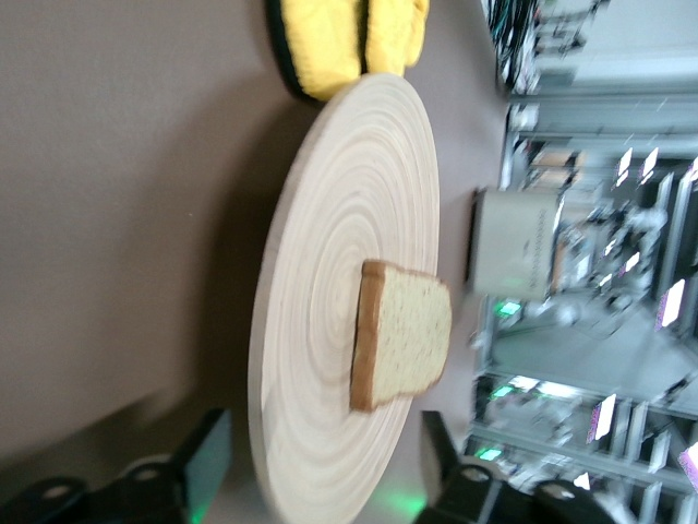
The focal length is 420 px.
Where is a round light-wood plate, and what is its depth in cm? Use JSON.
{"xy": [360, 197], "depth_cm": 29.8}
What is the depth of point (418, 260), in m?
0.44
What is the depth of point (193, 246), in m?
0.18
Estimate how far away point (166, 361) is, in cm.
17.2
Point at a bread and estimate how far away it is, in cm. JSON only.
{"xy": [404, 319], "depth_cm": 36.6}
